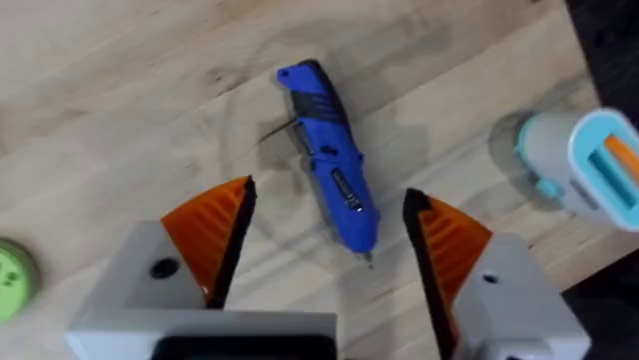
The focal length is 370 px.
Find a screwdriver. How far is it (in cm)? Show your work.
Pixel: (329, 171)
Edge pixels: (311, 170), (358, 151)
Size in the image = sqrt((358 - 311)^2 + (170 - 151)^2) = 51 px
Real size ≈ 5.1 cm
Distance = focal length * real size / size in the image = 370 * 5.1 / 51 = 37.0 cm
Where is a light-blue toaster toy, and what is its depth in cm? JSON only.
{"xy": [589, 164], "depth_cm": 33.7}
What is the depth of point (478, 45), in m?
0.400
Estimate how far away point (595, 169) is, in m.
0.339
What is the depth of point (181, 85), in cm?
36.7
